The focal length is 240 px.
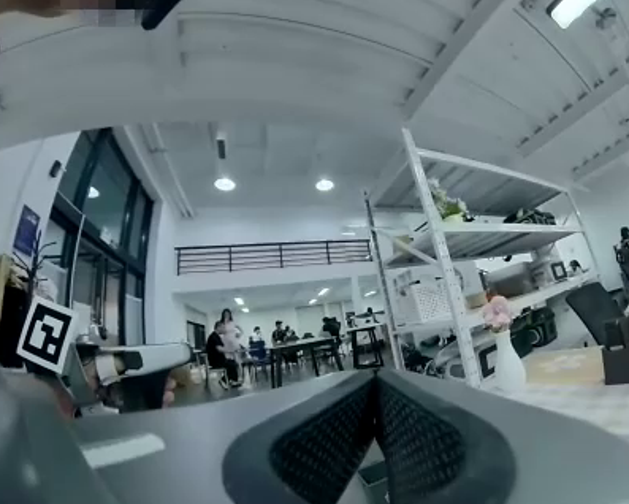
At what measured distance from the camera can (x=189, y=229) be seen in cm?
680.1

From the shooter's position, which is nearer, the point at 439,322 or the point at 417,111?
the point at 439,322

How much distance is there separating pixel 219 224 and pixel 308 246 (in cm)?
262.1

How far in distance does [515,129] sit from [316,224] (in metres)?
5.831

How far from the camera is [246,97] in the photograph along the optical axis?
1.648m

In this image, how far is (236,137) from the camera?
181.67 inches

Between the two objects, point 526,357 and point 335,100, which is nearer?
point 526,357

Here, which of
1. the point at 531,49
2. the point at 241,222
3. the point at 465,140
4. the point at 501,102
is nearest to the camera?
the point at 531,49

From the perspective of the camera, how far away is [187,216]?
6.987 meters

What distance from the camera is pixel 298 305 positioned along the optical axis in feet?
21.881

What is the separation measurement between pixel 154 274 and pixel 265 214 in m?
3.345

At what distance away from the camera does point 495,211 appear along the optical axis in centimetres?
184.6

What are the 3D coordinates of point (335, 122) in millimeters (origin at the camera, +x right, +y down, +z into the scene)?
(139, -1110, 1932)

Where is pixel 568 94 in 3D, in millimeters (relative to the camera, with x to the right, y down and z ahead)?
(2640, -1822, 1403)

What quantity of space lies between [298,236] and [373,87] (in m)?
5.545

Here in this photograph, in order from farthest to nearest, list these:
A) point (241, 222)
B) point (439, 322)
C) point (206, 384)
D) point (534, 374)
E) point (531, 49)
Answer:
point (241, 222) → point (206, 384) → point (531, 49) → point (439, 322) → point (534, 374)

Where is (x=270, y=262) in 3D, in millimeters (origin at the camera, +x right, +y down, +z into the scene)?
(-1251, 287, 6905)

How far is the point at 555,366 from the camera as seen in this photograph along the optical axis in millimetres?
542

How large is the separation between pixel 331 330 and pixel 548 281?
4.771 metres

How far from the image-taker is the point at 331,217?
7.427m

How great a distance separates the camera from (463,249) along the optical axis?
1.447m

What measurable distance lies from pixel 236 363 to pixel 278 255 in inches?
129.01

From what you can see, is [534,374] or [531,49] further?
[531,49]
